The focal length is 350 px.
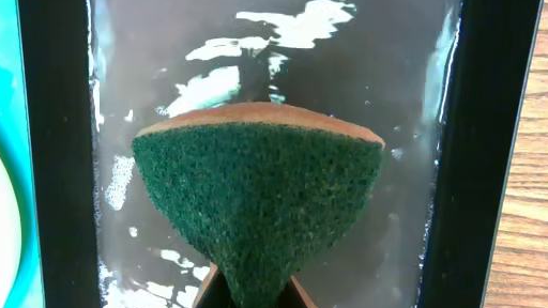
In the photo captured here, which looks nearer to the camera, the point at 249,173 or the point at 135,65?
the point at 249,173

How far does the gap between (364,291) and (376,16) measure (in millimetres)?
140

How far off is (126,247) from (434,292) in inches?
6.33

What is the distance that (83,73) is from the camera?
158 millimetres

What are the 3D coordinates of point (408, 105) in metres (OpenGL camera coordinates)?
(0.064, 0.023, -0.170)

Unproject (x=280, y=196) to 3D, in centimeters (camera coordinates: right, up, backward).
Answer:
(0.1, -0.9, -7.1)

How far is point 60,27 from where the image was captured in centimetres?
14.3

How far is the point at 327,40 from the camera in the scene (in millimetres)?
163

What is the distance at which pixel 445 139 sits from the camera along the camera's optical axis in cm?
17.0

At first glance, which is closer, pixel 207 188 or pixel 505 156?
pixel 207 188

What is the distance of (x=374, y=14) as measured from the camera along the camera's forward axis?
16.1 cm

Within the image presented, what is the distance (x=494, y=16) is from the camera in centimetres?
14.4

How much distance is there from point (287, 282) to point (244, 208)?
0.020 metres

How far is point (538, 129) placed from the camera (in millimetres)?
176

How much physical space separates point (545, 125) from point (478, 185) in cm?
6.0

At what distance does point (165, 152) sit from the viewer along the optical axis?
0.075 meters

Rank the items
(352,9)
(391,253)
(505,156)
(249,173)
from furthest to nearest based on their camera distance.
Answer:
1. (391,253)
2. (352,9)
3. (505,156)
4. (249,173)
